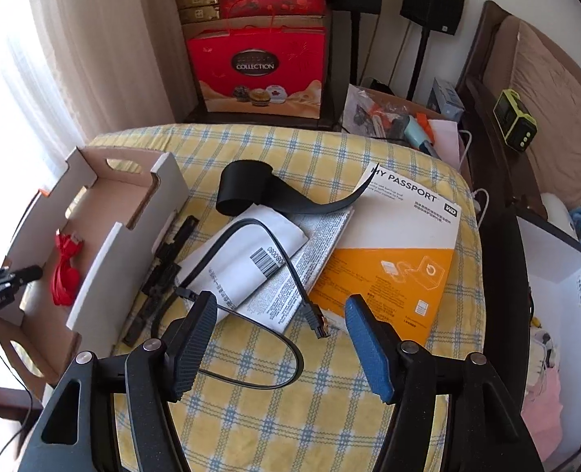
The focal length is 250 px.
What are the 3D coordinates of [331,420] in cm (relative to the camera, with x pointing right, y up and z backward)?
(3.2, -13.7, -14.7)

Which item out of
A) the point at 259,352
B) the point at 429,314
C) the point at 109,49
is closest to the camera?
the point at 429,314

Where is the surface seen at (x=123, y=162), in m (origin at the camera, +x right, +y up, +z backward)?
(-0.233, 0.103, -0.284)

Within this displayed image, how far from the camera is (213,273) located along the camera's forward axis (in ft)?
0.60

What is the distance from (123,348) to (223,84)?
2.032ft

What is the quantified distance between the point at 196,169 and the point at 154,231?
102 mm

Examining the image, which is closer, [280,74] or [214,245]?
[214,245]

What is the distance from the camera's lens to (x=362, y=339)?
3.53 inches

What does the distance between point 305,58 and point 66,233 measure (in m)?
0.56

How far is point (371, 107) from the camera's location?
57.5 centimetres

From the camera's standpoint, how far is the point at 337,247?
17.7 centimetres

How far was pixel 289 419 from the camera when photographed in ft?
0.49

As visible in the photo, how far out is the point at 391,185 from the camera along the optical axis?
20.5 cm

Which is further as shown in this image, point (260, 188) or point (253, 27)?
point (253, 27)

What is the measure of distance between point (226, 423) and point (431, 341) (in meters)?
0.18

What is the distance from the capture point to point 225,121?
0.61 m

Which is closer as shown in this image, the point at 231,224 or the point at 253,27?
the point at 231,224

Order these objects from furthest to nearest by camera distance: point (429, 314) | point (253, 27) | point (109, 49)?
point (253, 27), point (109, 49), point (429, 314)

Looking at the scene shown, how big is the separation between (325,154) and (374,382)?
0.25 m

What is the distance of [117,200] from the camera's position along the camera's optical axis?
24.8 cm

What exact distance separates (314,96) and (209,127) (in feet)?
1.18

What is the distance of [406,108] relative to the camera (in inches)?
21.93

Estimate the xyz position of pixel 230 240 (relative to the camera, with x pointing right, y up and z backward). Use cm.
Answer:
(-4.8, -0.4, -20.0)
